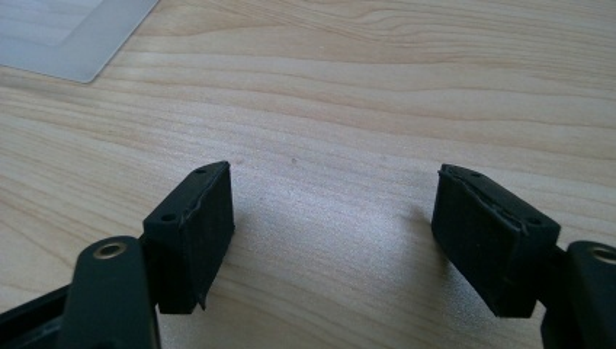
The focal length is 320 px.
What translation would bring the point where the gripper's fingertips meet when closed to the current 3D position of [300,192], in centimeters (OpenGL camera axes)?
(-1.1, 0.0, 0.0)

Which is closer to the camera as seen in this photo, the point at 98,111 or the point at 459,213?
the point at 459,213

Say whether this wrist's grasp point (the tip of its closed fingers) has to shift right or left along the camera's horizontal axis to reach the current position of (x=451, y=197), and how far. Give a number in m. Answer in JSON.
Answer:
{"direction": "right", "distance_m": 0.029}

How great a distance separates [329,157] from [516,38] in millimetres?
115

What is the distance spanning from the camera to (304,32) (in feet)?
0.498

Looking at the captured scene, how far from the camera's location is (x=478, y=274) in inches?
2.88

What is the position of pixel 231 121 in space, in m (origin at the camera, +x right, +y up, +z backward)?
(-0.030, 0.021, -0.127)

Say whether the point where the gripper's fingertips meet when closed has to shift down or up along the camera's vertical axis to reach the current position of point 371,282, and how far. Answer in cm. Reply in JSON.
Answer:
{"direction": "down", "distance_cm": 2.7}

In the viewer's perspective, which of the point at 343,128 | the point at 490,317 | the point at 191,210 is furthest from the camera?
the point at 343,128

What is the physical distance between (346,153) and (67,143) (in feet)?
0.354

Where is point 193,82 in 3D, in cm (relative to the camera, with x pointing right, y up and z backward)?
(-4.9, 4.0, -13.6)

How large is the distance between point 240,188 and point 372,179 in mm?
48

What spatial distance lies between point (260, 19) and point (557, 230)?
14.8 centimetres

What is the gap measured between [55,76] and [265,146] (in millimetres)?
101

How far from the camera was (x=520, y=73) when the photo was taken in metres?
0.141

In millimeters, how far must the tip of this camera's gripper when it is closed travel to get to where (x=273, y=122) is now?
38

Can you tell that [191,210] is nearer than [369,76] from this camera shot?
Yes

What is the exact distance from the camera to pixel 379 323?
93 millimetres

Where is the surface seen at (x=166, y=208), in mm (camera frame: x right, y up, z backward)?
(-29, -7, -66)

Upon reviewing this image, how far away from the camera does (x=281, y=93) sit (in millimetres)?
134

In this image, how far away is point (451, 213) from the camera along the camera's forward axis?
0.083 m

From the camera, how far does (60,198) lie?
11.1cm

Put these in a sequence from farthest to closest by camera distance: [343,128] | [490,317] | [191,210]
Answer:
[343,128], [490,317], [191,210]

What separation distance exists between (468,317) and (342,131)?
7.6 centimetres

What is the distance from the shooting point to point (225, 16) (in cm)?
15.7

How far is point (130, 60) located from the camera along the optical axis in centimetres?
14.2

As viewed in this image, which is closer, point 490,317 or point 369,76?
point 490,317
